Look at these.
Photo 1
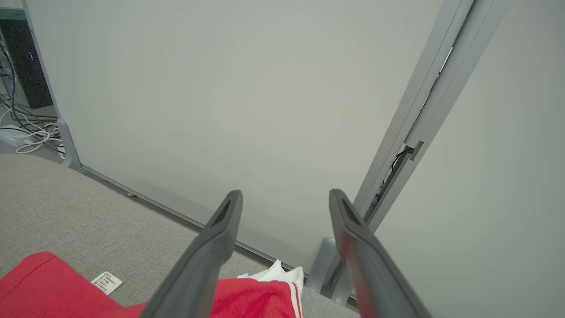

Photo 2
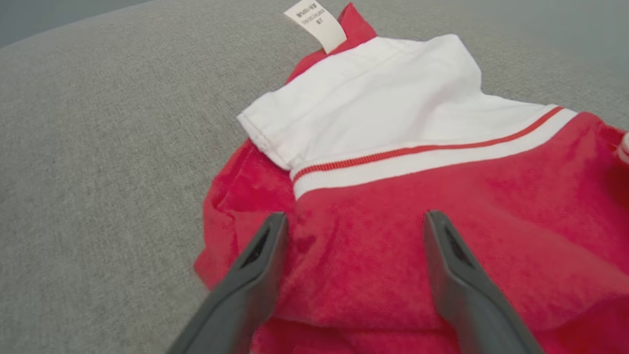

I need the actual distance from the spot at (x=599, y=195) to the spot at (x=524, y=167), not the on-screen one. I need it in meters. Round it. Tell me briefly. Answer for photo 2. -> 0.03 metres or so.
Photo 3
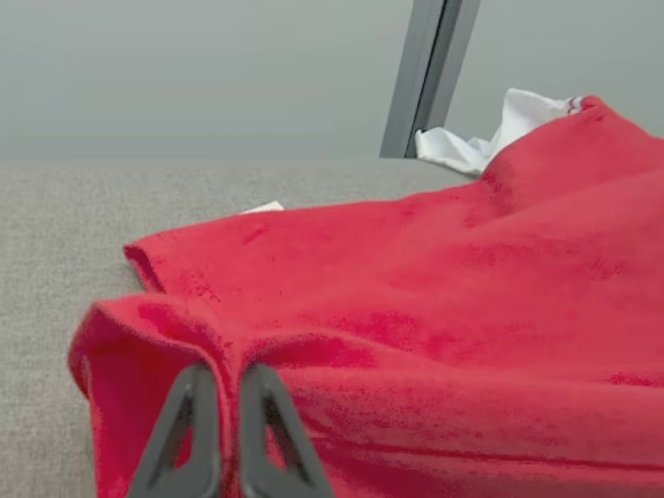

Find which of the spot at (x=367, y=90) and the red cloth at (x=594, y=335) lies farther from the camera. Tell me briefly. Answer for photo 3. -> The spot at (x=367, y=90), I'd say.
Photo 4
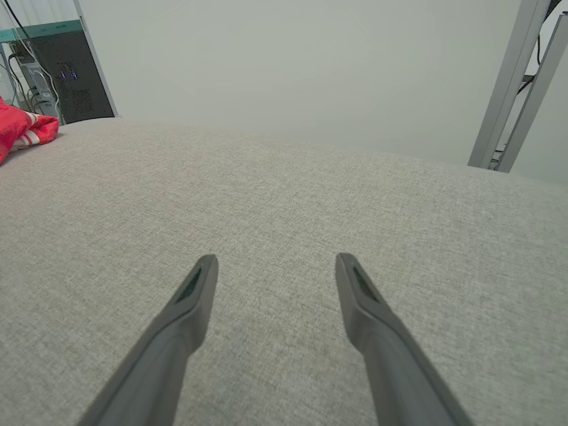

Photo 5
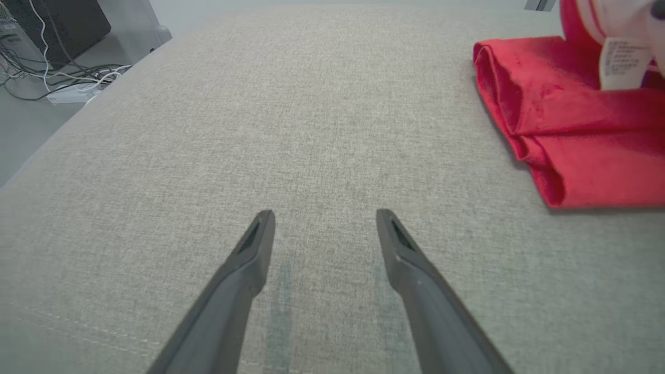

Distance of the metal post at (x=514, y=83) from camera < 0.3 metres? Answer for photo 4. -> no
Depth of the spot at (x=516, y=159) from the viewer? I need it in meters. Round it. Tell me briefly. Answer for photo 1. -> It's roughly 0.30 metres from the lens.
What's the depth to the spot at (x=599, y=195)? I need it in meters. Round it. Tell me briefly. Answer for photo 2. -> 0.12 metres or so.
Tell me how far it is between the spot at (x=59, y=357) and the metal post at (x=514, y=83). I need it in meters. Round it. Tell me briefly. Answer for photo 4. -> approx 0.60 metres
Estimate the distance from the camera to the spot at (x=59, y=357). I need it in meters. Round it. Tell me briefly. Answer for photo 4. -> Roughly 0.11 metres from the viewpoint.
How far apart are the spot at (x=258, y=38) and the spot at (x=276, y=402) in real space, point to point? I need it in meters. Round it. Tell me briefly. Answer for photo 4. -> That's roughly 0.64 metres.
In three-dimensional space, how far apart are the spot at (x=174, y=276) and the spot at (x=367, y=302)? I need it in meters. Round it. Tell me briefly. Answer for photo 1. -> Roughly 0.06 metres.
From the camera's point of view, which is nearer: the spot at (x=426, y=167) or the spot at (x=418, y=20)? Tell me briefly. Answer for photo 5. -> Should be the spot at (x=426, y=167).
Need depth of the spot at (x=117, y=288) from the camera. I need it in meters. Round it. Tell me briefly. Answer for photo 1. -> Around 0.19 metres.
